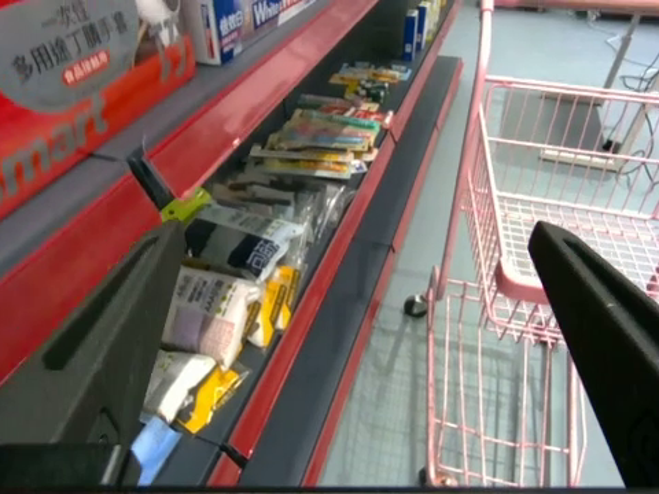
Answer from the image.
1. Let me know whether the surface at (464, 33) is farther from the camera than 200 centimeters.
Yes
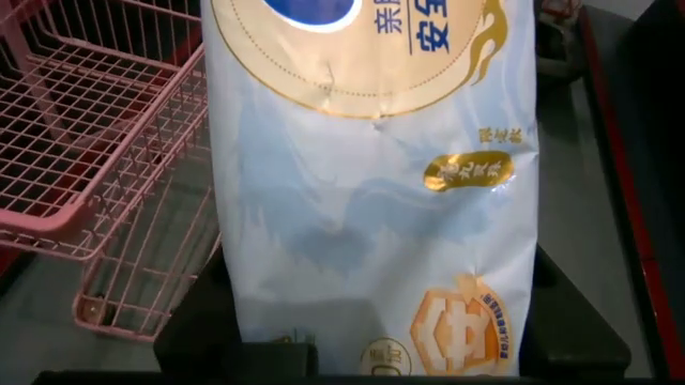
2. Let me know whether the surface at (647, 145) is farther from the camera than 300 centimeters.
No
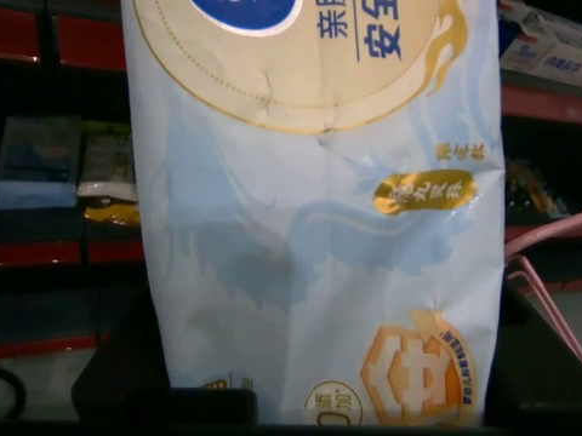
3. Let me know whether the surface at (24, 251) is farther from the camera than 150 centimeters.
No
